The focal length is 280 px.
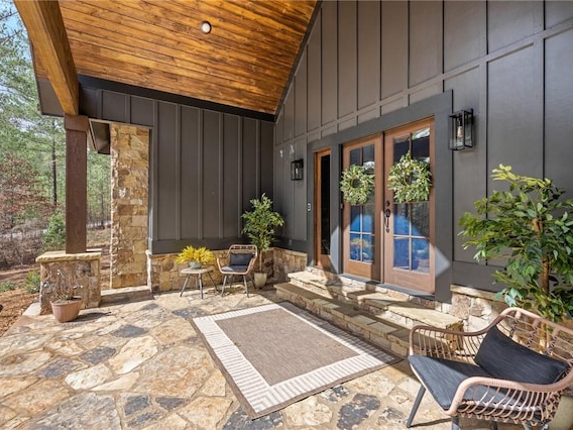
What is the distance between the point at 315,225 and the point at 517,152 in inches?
118

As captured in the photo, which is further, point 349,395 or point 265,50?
point 265,50

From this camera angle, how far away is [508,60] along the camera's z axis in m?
2.59

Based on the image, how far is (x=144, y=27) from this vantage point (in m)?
4.32

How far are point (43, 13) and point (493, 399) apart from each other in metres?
3.95

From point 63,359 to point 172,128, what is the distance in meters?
3.91

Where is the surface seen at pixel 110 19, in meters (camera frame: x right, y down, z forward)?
(-2.62, -2.90, 4.08)

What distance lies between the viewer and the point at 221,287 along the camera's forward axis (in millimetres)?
5305

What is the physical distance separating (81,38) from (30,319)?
4.08m

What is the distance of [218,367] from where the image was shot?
8.25 ft

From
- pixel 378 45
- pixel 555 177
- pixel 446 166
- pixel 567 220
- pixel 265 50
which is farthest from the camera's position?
pixel 265 50

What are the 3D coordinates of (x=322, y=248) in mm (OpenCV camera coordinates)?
(621, 592, 4927)

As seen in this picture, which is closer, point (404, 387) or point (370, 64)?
point (404, 387)

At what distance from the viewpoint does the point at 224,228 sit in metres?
5.63

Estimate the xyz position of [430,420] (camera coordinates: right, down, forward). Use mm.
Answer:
(955, 1367, 1893)

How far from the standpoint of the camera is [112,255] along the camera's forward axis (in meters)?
5.38

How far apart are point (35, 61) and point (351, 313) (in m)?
5.37

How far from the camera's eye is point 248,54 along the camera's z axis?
203 inches

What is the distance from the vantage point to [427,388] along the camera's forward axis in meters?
1.63

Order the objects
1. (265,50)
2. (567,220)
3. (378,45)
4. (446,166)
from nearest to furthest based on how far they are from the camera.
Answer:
(567,220)
(446,166)
(378,45)
(265,50)

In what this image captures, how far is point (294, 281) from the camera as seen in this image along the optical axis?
192 inches

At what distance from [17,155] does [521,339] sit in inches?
435

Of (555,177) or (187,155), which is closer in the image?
(555,177)
